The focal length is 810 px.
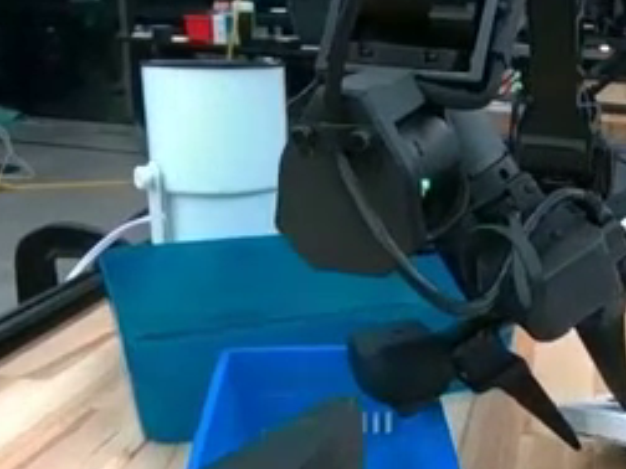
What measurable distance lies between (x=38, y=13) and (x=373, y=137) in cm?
505.2

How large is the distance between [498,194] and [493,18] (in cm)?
8.1

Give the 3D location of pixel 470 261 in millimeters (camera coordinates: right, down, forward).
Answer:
(75, 13, 379)

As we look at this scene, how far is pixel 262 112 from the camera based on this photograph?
25.23 inches

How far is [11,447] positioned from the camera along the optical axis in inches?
19.31

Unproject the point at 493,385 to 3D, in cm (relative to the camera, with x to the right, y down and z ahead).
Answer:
(8.8, 7.4, 38.6)

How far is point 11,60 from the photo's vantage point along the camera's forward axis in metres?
5.097

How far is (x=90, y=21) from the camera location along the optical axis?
496.2 cm

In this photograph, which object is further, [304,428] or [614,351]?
[614,351]

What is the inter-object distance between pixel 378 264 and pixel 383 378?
7.8cm

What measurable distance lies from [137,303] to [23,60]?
4793 mm

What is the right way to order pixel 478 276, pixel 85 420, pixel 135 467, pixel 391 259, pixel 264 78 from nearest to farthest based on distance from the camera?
pixel 391 259
pixel 478 276
pixel 135 467
pixel 85 420
pixel 264 78

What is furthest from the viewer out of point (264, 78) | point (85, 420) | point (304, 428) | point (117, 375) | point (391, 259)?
point (264, 78)

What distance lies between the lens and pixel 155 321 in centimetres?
63.9

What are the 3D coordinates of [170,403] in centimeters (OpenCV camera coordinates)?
(-7.7, 9.6, 47.7)

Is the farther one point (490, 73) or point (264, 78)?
point (264, 78)

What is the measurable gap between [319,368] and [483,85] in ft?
0.646

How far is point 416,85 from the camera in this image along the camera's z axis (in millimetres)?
347

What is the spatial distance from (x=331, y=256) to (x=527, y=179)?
114 mm

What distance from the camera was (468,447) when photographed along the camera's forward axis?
0.462 meters

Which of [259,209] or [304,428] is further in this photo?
[259,209]

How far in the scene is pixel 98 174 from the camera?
4558 mm

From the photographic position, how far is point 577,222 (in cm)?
34.7
